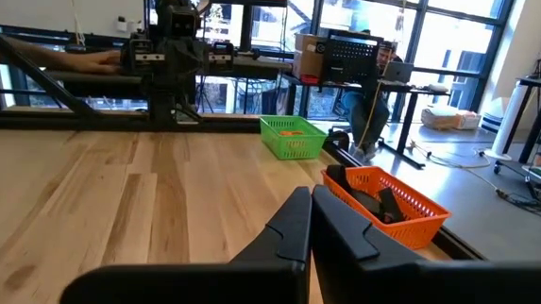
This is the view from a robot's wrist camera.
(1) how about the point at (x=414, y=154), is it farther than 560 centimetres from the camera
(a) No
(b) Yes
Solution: a
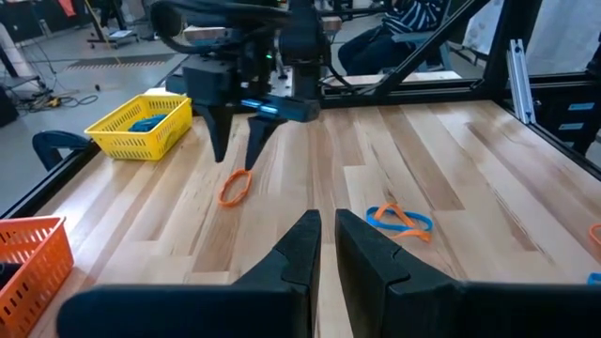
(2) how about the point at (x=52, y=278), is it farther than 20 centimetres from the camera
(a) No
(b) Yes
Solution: b
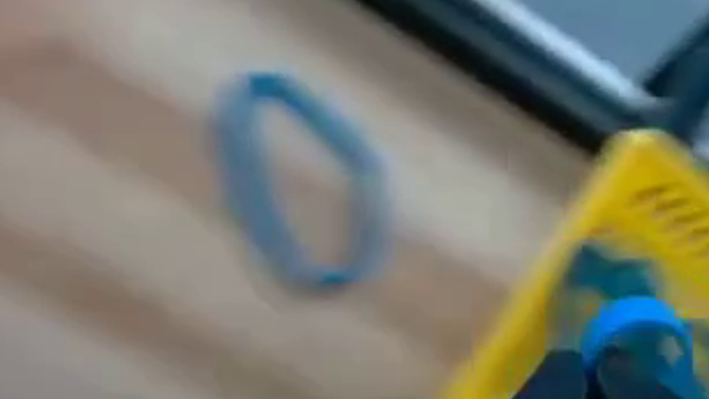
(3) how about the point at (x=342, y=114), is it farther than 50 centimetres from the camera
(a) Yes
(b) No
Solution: b
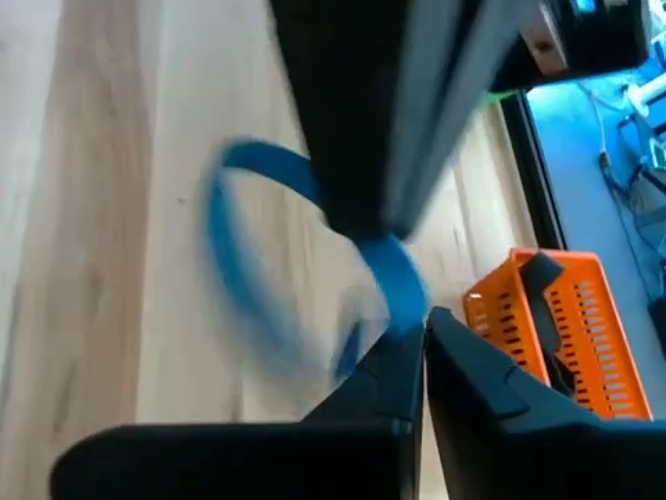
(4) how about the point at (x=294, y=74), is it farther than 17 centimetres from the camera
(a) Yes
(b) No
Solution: b
